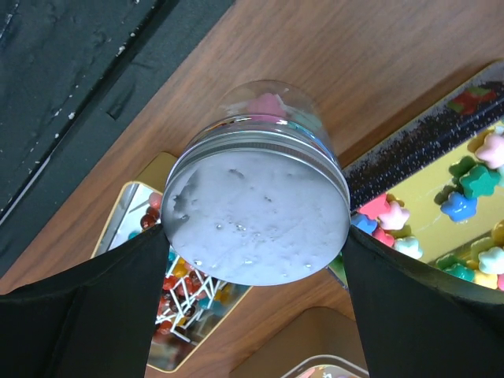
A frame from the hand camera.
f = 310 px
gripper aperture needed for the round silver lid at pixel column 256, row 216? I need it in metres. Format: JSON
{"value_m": 0.079}
